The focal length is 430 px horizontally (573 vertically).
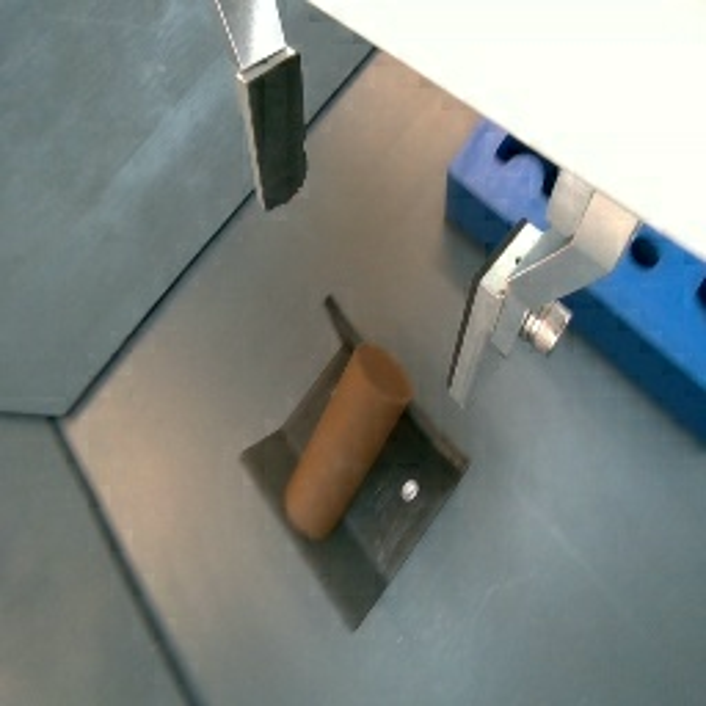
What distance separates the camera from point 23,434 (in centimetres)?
36.7

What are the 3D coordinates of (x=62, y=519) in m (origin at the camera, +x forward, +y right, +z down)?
(0.341, -0.226, 0.100)

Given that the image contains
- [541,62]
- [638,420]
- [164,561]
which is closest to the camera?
[541,62]

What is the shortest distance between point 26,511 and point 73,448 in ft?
0.179

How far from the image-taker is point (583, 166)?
65mm

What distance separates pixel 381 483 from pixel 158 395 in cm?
20.4

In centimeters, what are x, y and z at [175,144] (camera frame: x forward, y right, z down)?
(37.3, -14.8, -13.6)

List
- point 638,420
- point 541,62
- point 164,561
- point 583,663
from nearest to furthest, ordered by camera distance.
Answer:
point 541,62
point 583,663
point 638,420
point 164,561

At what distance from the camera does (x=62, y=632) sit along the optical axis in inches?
11.77

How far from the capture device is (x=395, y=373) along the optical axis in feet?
0.871

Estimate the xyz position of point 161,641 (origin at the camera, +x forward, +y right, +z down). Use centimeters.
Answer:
(32.7, -14.1, 16.6)

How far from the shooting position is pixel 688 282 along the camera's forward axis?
271 mm

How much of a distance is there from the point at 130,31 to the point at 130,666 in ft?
1.204

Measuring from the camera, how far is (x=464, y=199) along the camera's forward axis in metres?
0.328

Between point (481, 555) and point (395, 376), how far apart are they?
12.2cm

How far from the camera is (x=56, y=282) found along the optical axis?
1.182ft

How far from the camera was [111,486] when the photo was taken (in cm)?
36.3

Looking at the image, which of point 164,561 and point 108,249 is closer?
point 164,561

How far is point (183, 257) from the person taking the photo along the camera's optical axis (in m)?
0.392

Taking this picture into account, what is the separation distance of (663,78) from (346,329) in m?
0.238

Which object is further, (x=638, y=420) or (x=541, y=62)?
(x=638, y=420)

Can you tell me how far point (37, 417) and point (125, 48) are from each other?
251 mm

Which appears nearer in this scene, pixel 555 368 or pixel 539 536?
pixel 539 536
